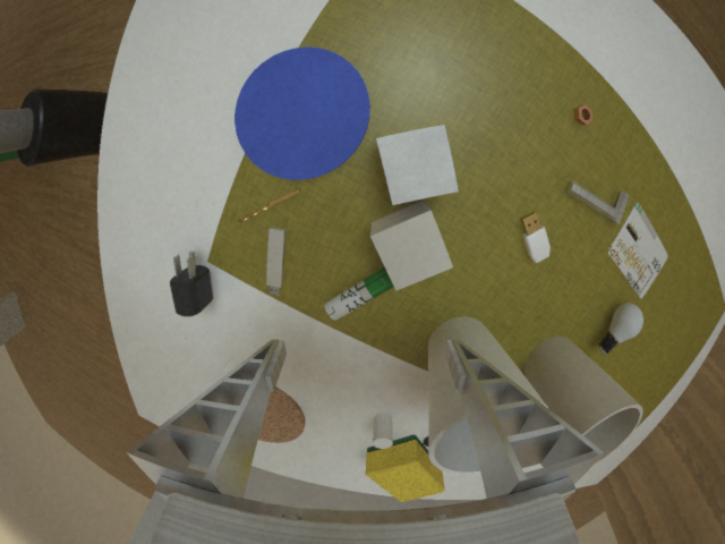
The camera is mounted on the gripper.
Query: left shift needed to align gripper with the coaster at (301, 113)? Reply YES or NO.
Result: YES
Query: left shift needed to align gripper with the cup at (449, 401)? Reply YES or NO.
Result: NO
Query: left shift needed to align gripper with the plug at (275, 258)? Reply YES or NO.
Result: YES
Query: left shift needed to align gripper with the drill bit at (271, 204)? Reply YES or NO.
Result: YES
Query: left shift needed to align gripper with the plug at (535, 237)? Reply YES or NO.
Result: NO
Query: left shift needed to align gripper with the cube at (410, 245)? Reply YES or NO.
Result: NO
